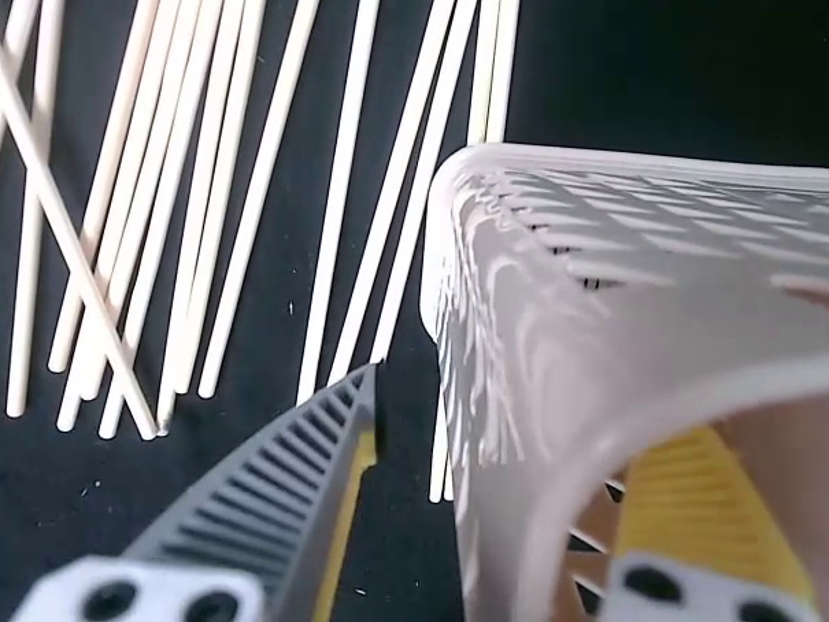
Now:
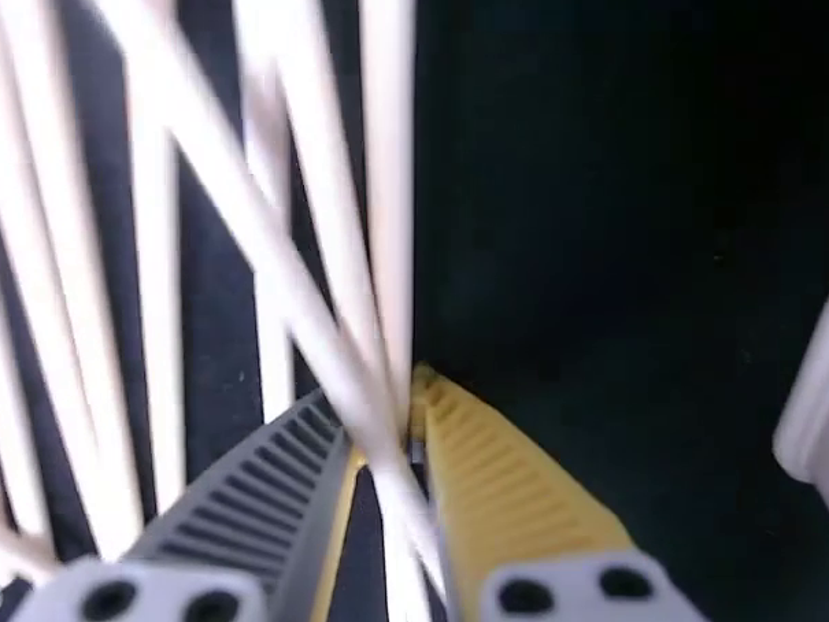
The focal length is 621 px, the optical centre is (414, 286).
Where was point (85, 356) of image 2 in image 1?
[209, 203]
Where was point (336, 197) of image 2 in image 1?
[350, 118]
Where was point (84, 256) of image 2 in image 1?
[228, 142]
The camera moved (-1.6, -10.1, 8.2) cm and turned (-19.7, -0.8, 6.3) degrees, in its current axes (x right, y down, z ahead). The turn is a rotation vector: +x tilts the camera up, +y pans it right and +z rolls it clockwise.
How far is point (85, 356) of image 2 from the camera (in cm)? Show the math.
In image 1: (209, 203)
Lens distortion: small
Corrected for the turn = (209, 203) rotated by (19.7, 0.8, -6.3) degrees = (176, -7)
Disparity in y = -7 − 356 = -363 px
Pixels from centre = -7 − 286 = -293 px
Depth = (focal length × move down − pixels from centre × move ahead) / disparity = (621 × (-10.1) − (-293) × 8.2) / (-363) = (-6272.1 − (-2402.6)) / (-363) = -3869.5 / (-363) = 10.7 cm
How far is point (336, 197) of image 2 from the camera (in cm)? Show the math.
In image 1: (350, 118)
Lens distortion: small
Corrected for the turn = (350, 118) rotated by (19.7, 0.8, -6.3) degrees = (314, -135)
Disparity in y = -135 − 197 = -332 px
Pixels from centre = -135 − 286 = -421 px
Depth = (focal length × move down − pixels from centre × move ahead) / disparity = (621 × (-10.1) − (-421) × 8.2) / (-332) = (-6272.1 − (-3452.2)) / (-332) = -2819.9 / (-332) = 8.5 cm
